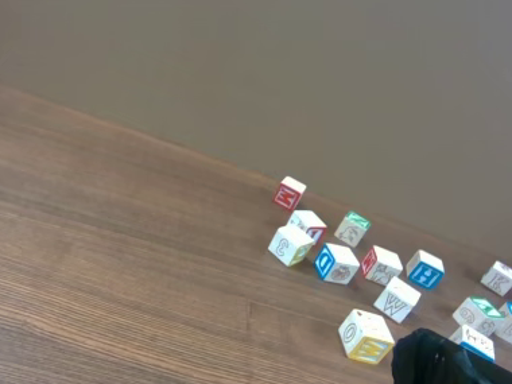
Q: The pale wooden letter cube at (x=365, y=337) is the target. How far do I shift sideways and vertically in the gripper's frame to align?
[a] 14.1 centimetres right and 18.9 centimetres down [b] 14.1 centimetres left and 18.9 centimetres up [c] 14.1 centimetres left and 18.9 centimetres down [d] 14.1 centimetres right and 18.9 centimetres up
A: [a]
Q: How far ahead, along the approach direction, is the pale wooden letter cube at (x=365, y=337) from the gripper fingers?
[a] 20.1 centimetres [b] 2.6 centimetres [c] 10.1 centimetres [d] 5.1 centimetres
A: [a]
